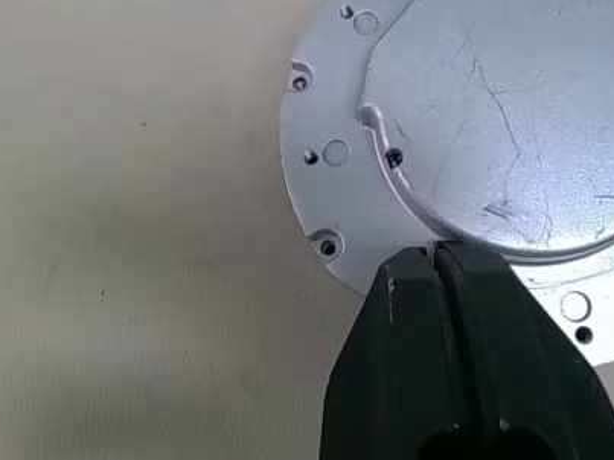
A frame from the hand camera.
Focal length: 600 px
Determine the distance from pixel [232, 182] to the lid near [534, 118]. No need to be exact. 7 cm
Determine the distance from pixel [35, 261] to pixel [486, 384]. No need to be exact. 12 cm
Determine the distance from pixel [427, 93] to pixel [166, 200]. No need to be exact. 7 cm
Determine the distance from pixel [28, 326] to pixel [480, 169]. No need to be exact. 11 cm
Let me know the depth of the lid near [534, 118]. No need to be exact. 11 cm
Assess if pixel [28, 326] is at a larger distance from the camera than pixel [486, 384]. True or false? true
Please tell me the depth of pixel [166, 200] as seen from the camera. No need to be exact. 15 cm
